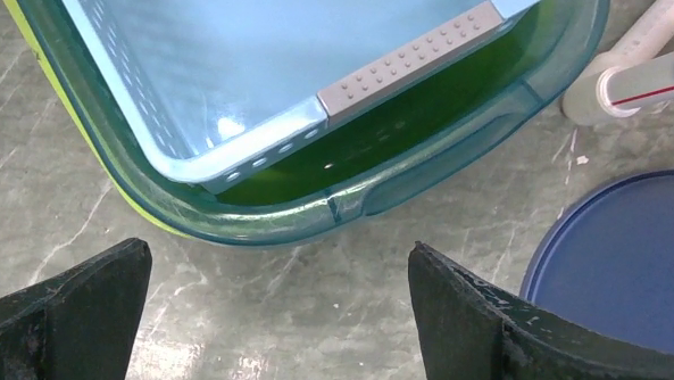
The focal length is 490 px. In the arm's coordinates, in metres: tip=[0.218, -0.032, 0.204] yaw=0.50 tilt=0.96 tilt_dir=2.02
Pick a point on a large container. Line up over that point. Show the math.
Large container: pixel (390, 168)
Where the gripper would land: (272, 243)
Gap right in the picture ≈ 0.048 m
Gap up in the picture ≈ 0.032 m
Picture right, in the arm's axes = (cos(yaw), sin(yaw)) = (cos(0.50), sin(0.50)) = (0.878, 0.479)
Picture up, in the arm's axes = (-sin(yaw), cos(yaw)) = (-0.479, 0.878)
Move = gap right × picture right + gap up × picture up = 0.048 × (0.878, 0.479) + 0.032 × (-0.479, 0.878) = (0.027, 0.051) m
Target = tip + move = (0.218, -0.032) + (0.027, 0.051) = (0.245, 0.019) m
Distance to move = √(0.027² + 0.051²) = 0.058 m
Lined up before moving (within 0.02 m)? 0.058 ≥ 0.02, so no
